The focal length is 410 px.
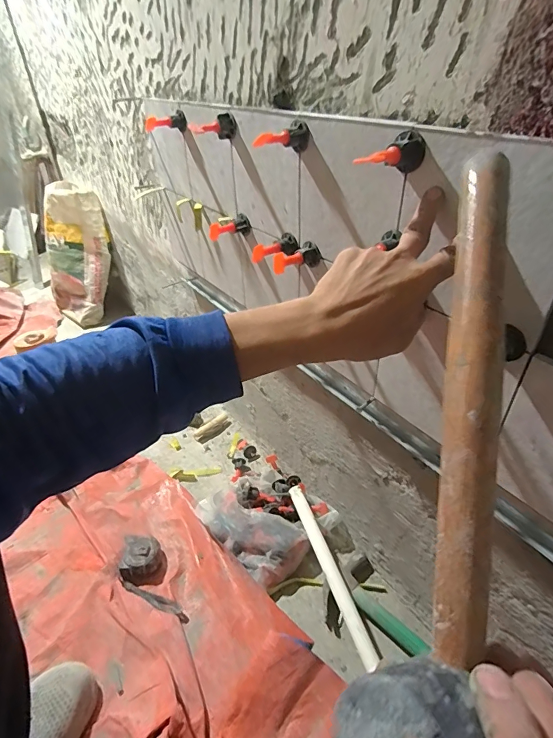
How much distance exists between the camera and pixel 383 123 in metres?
0.36

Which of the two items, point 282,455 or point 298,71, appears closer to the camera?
point 298,71

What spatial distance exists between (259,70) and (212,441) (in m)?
0.75

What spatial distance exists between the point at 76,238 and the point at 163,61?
0.83 m

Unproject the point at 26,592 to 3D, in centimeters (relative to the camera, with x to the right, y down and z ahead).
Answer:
(-43.8, 39.0, 71.3)

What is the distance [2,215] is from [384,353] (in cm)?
234.2

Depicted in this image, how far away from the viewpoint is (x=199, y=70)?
0.59m

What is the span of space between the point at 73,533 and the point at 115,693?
30.1cm

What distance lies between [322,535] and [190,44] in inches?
31.88

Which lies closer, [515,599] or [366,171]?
[366,171]

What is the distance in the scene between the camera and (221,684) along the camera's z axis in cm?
60.1

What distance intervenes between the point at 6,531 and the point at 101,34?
93.9 centimetres

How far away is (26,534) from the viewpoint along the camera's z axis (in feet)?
2.61

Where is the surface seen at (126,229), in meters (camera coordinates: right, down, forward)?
(-0.432, -0.400, 1.171)

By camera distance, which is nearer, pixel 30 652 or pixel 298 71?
pixel 298 71

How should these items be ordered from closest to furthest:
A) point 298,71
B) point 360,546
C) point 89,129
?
point 298,71
point 360,546
point 89,129

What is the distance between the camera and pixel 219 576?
0.73 metres

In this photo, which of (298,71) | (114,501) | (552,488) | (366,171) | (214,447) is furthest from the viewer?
(214,447)

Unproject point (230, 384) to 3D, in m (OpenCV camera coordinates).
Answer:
(-0.035, 0.012, 0.309)

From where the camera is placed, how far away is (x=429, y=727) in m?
0.14

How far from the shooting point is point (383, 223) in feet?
1.31

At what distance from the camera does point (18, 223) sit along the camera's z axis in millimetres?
1983

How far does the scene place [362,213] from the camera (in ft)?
1.36
